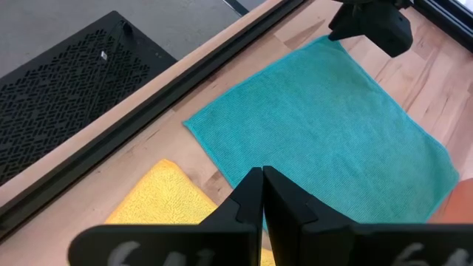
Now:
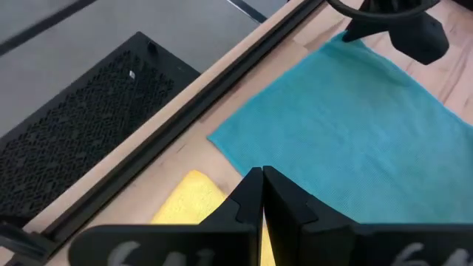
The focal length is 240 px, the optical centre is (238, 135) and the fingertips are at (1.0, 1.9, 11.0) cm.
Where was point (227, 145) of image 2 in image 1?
[203, 132]
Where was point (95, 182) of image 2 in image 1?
[53, 167]
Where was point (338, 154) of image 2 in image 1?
[310, 151]
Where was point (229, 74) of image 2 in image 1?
[209, 62]
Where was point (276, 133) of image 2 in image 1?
[253, 125]
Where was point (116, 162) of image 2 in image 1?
[78, 147]
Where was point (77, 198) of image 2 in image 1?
[32, 183]
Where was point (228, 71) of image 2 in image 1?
[208, 58]
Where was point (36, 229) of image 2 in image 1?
out of view
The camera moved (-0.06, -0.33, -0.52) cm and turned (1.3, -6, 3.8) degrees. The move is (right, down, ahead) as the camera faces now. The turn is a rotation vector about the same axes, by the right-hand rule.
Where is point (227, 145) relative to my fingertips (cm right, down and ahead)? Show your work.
Same point in image 1: (203, 132)
Lens distortion: small
Corrected for the turn = (203, 132) rotated by (-1.3, 6, -3.8) degrees = (228, 139)
Shift in y = 139 - 145 = -6 px, too small to triangulate
Depth by eye: about 30.0 cm
Right of the camera = (x - centre x) * depth / focal length = (227 - 238) * 30.0 / 240 = -1.4 cm
Down from the camera = (y - centre y) * depth / focal length = (145 - 135) * 30.0 / 240 = 1.2 cm
From the fingertips = (right, down, depth) - fingertips = (-1.4, 1.2, 30.0) - (1.0, 1.9, 11.0) = (-2.4, -0.7, 19.0) cm
Between the fingers? no
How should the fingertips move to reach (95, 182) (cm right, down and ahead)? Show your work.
Same point in image 1: (53, 167)
Lens distortion: small
Corrected for the turn = (53, 167) rotated by (-1.3, 6, -3.8) degrees = (92, 181)
Shift in x = 92 - 95 = -3 px, too small to triangulate
Depth by eye: about 25.6 cm
Right of the camera: about -15.4 cm
Down from the camera: about 5.1 cm
From the fingertips = (right, down, depth) - fingertips = (-15.4, 5.1, 25.6) - (1.0, 1.9, 11.0) = (-16.4, 3.2, 14.6) cm
Between the fingers? no
